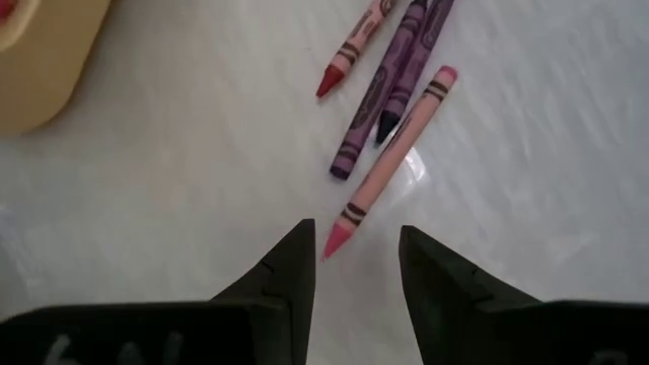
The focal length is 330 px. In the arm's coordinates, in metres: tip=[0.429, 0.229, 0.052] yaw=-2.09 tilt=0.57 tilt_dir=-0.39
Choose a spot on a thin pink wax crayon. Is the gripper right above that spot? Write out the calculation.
Thin pink wax crayon: pixel (386, 165)
Going straight down, the gripper lands at: (359, 241)
Gap right in the picture ≈ 0.011 m
Gap up in the picture ≈ 0.031 m
Picture right, in the arm's axes = (cos(yaw), sin(yaw)) = (cos(-2.09), sin(-2.09)) = (-0.496, -0.868)
Picture up, in the arm's axes = (-sin(yaw), cos(yaw)) = (0.868, -0.496)
Move = gap right * picture right + gap up * picture up = 0.011 * (-0.496, -0.868) + 0.031 * (0.868, -0.496) = (0.021, -0.025) m
Goal = tip + move = (0.429, 0.229) + (0.021, -0.025) = (0.450, 0.204) m
Distance to move = sqrt(0.021^2 + (-0.025)^2) = 0.033 m
Lined up (within 0.02 m)? 0.033 >= 0.02, so no
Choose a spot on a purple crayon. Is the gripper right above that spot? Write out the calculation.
Purple crayon: pixel (398, 54)
Going straight down, the gripper lands at: (359, 241)
Gap right in the picture ≈ 0.018 m
Gap up in the picture ≈ 0.078 m
Picture right, in the arm's axes = (cos(yaw), sin(yaw)) = (cos(-2.09), sin(-2.09)) = (-0.496, -0.868)
Picture up, in the arm's axes = (-sin(yaw), cos(yaw)) = (0.868, -0.496)
Move = gap right * picture right + gap up * picture up = 0.018 * (-0.496, -0.868) + 0.078 * (0.868, -0.496) = (0.059, -0.054) m
Goal = tip + move = (0.429, 0.229) + (0.059, -0.054) = (0.488, 0.175) m
Distance to move = sqrt(0.059^2 + (-0.054)^2) = 0.080 m
Lined up (within 0.02 m)? 0.080 >= 0.02, so no
